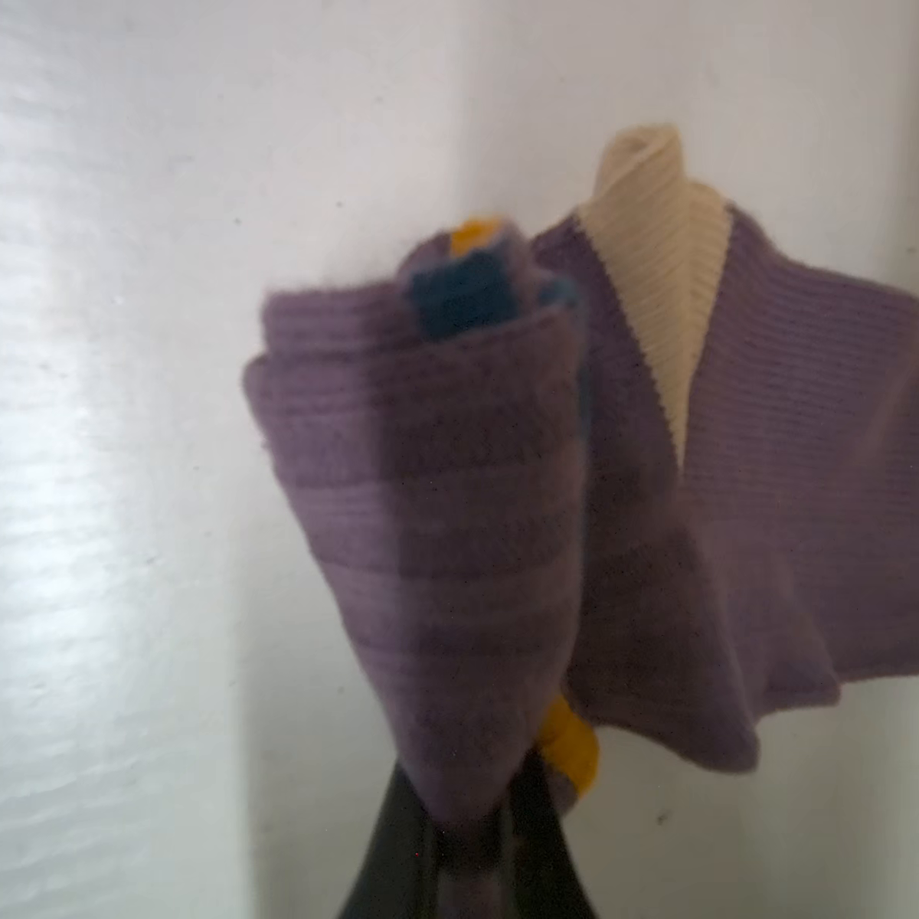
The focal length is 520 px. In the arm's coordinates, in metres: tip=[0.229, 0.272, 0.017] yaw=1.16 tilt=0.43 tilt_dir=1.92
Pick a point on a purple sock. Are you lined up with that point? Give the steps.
Purple sock: at (783, 518)
Going straight down, the gripper lands at: (456, 740)
Gap right in the image ≈ 0.081 m
Gap up in the image ≈ 0.030 m
Image right, in the arm's axes = (cos(yaw), sin(yaw)) = (cos(1.16), sin(1.16)) = (0.399, 0.917)
Image up, in the arm's axes = (-sin(yaw), cos(yaw)) = (-0.917, 0.399)
Move = gap right * image right + gap up * image up = 0.081 * (0.399, 0.917) + 0.030 * (-0.917, 0.399) = (0.005, 0.086) m
New position = tip + move = (0.229, 0.272) + (0.005, 0.086) = (0.234, 0.358) m
Distance to move = sqrt(0.005^2 + 0.086^2) = 0.086 m
Lined up (within 0.02 m)? 0.086 >= 0.02, so no
